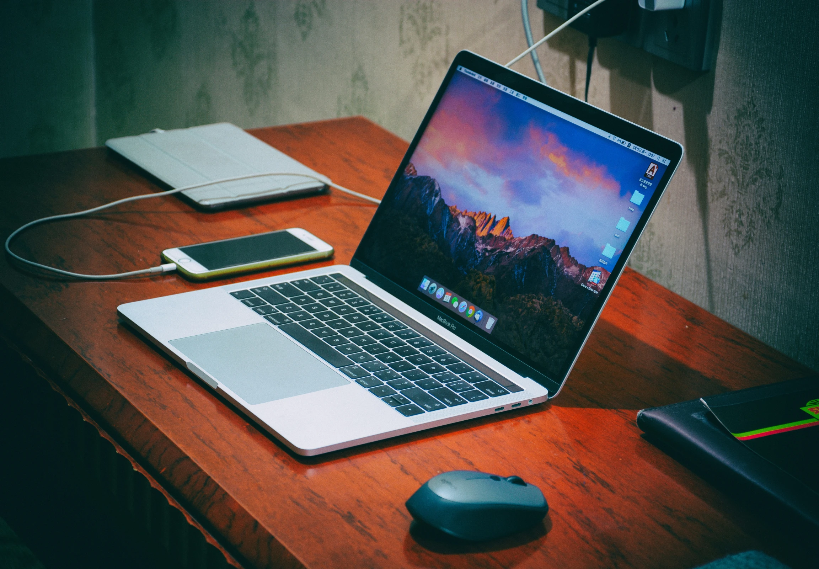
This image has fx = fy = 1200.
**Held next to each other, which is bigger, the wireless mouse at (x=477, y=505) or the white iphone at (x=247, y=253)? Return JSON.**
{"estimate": "white iphone"}

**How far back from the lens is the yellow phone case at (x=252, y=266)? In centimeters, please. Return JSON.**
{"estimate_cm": 98.8}

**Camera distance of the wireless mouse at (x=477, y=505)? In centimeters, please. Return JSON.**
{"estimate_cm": 72.3}

